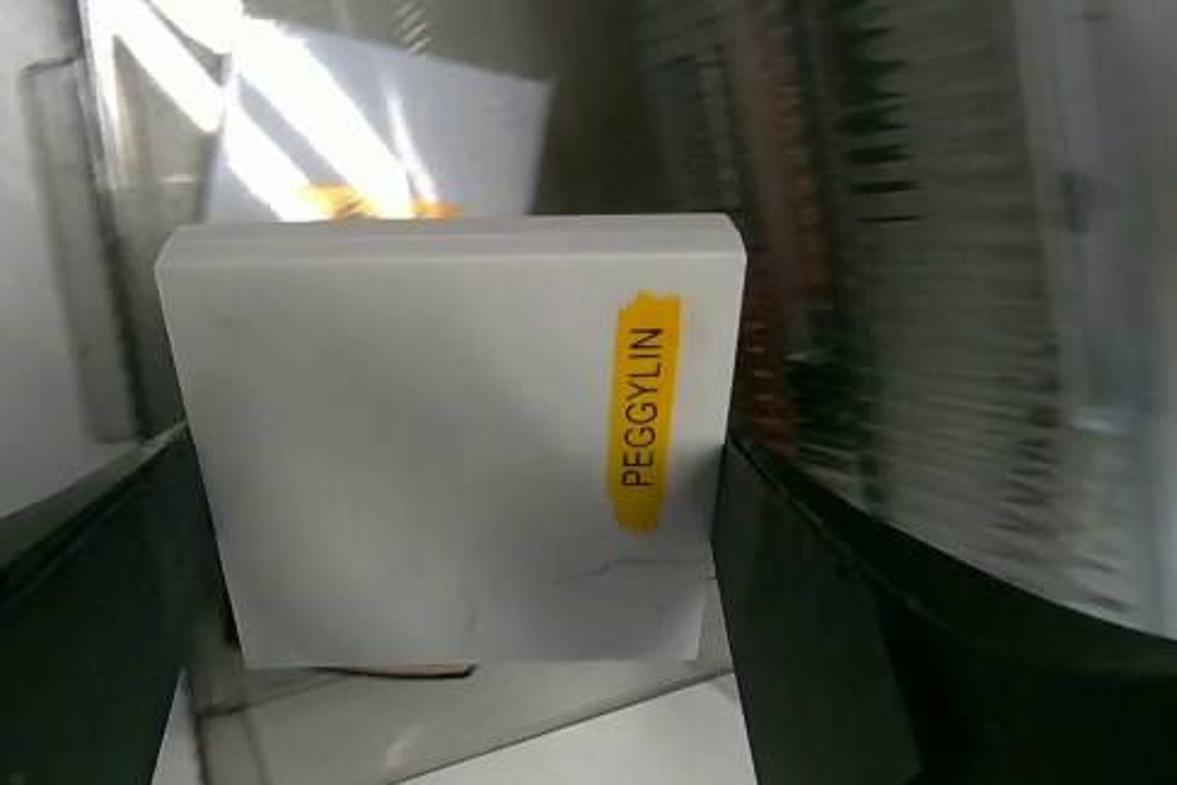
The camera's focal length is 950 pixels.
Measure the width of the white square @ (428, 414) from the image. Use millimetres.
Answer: 74 mm wide.
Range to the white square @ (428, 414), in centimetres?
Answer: The depth is 13.1 cm.
